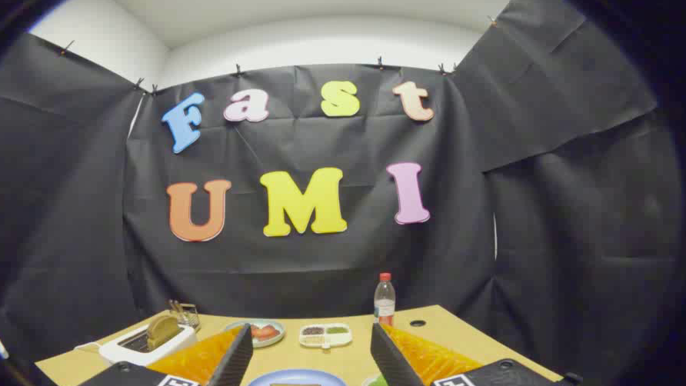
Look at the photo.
What's the distance to the point at [274, 314] from the camera position? Give it in centimetres. Answer in JSON. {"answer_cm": 89.2}
Distance from camera to the point at [433, 225]: does it exceed 60 cm? Answer in JSON. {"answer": true}
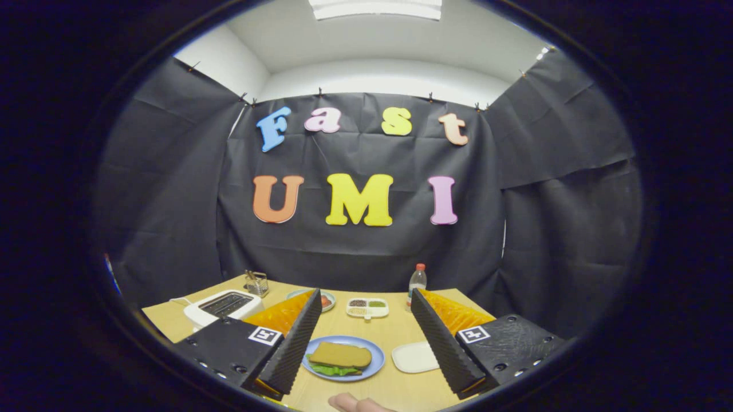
What's the distance to the point at [333, 158] from the camera position? Give it in centimetres. Answer in JSON. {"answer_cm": 99.7}
Distance from camera to the point at [373, 273]: does it exceed 50 cm? Answer in JSON. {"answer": true}
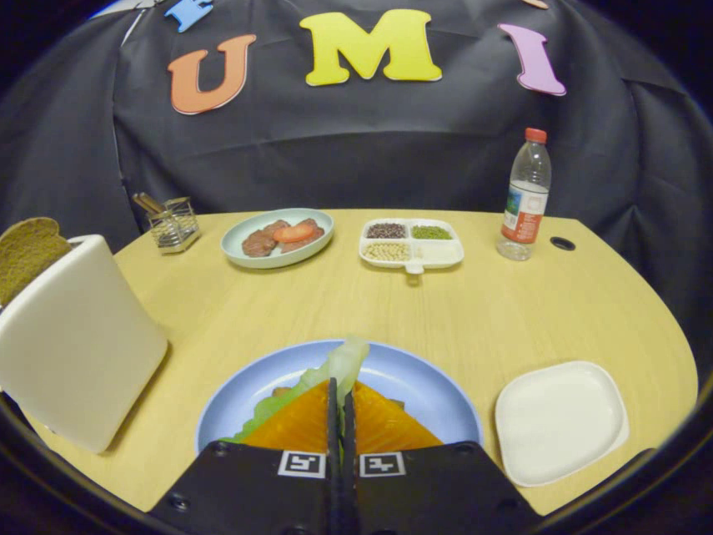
What's the distance to the wooden table @ [478, 315] from the camera position? Give it in centimetres. Answer in JSON. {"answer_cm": 28.9}
Distance from camera to the blue plate @ [432, 386]: does it exceed 40 cm? Answer in JSON. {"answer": false}
